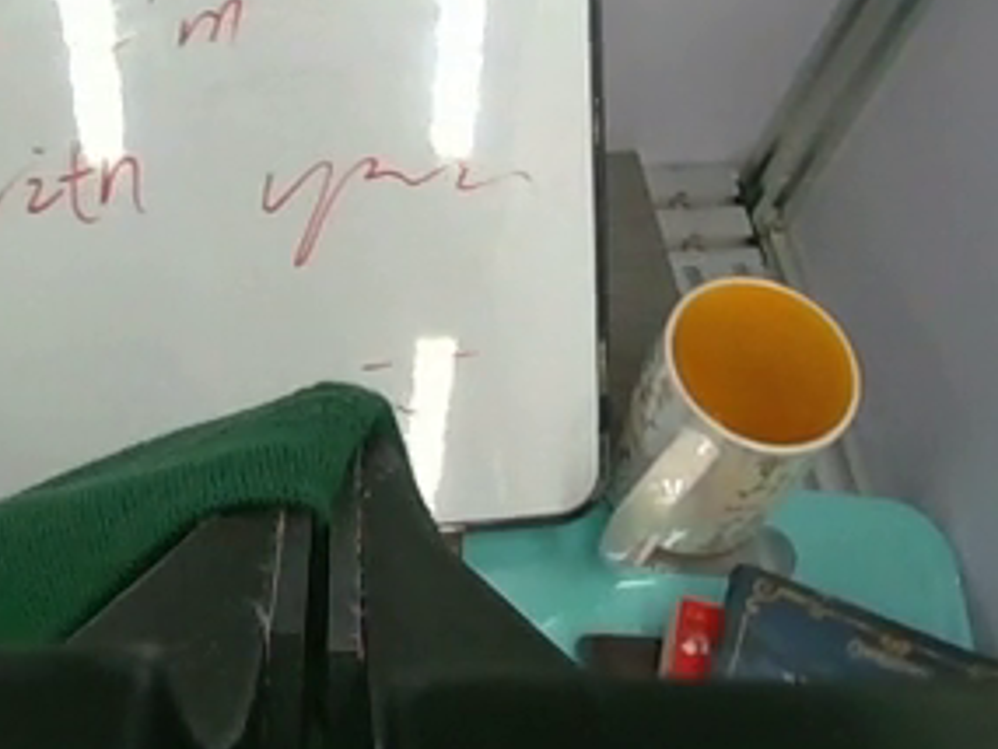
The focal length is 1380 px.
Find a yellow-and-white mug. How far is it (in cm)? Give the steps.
Position in the image: (747, 390)
Edge pixels: (667, 555), (797, 295)
Size in the image = √((797 − 667)² + (555 − 295)²) = 291 px
Physical size ≈ 13.7 cm
Depth = focal length × physical size / size in the image = 1380 × 13.7 / 291 = 65.0 cm
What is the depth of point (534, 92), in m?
0.615
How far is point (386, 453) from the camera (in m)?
0.133
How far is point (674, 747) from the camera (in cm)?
3.4
